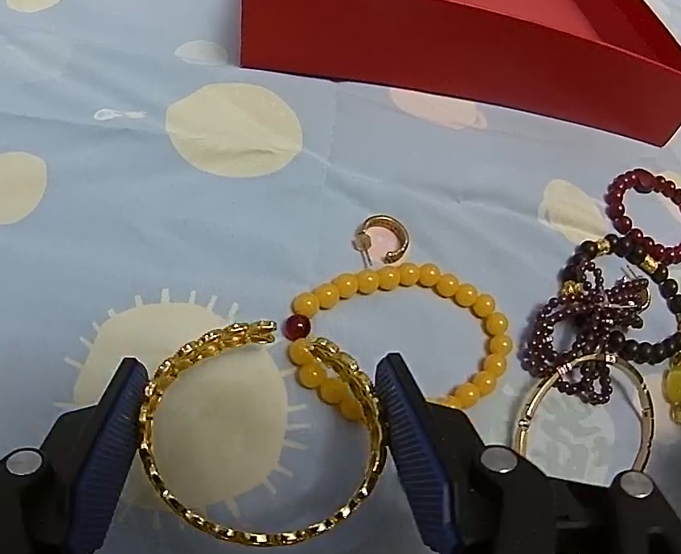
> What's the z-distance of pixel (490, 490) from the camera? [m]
0.076 metres
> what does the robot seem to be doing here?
picking up and sorting jewelry
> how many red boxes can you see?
just one
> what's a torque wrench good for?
it lets you tighten a bolt to a set amount of torque.
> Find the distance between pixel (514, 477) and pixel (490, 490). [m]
0.005 metres
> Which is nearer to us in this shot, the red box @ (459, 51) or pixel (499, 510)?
pixel (499, 510)
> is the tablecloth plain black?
no, it's light blue with a pale pattern on it.
